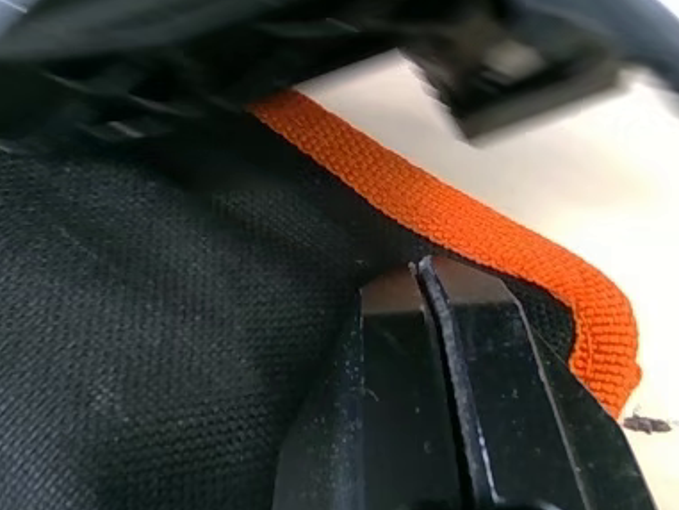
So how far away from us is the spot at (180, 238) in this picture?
94 millimetres.
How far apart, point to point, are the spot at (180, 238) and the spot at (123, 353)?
19 millimetres.
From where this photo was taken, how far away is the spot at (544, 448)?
59 millimetres.
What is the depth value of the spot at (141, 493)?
73 millimetres.
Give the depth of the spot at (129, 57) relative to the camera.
79 millimetres.
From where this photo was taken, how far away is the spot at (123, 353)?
82 millimetres.
